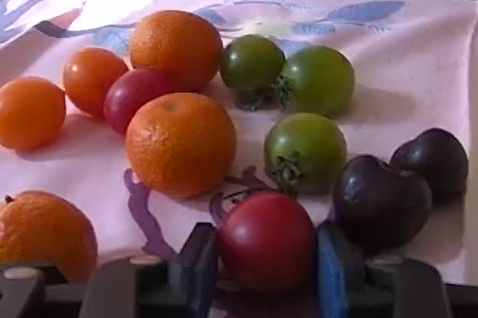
Edge to edge, how wide is the green tomato at [304, 147]? (Unit: centimeters)
2.7
The small red tomato at [266, 240] is how far from the green tomato at [304, 147]? (Unit: centimeters)
5.6
